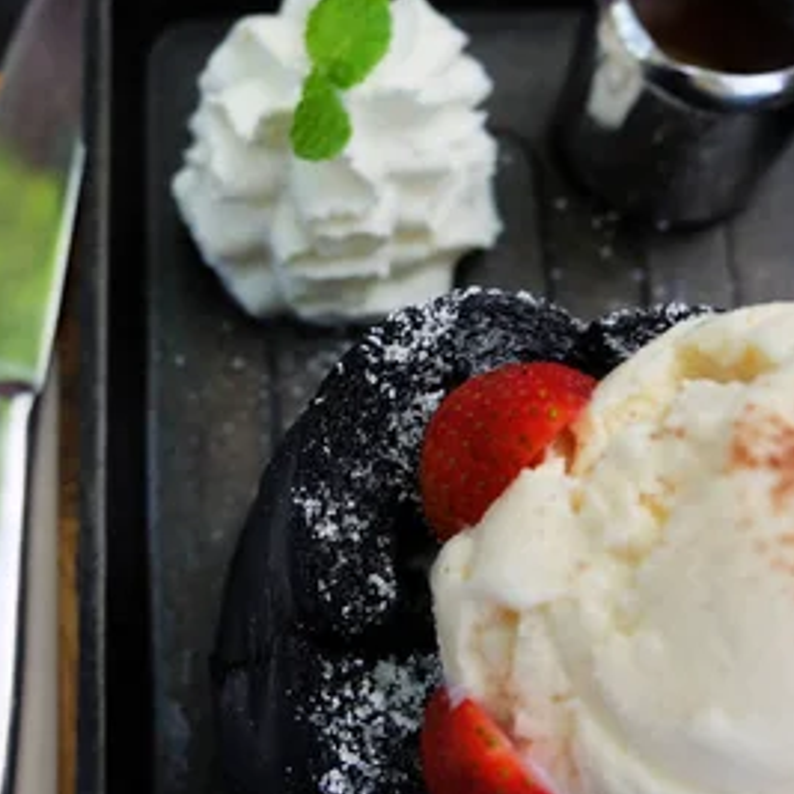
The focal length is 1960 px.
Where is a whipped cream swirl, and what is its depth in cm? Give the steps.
Location: (352, 194)
Edge pixels: (197, 242), (492, 87)
Span in the image = √((492 − 197)² + (242 − 87)²) = 333 px
Physical span ≈ 6.8 cm
Depth = focal length × physical span / span in the image = 1960 × 6.8 / 333 = 40.0 cm
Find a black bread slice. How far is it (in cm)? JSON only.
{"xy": [376, 682], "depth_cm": 30.7}
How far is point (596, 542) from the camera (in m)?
0.28
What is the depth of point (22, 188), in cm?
41.4
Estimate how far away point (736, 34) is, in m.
0.40
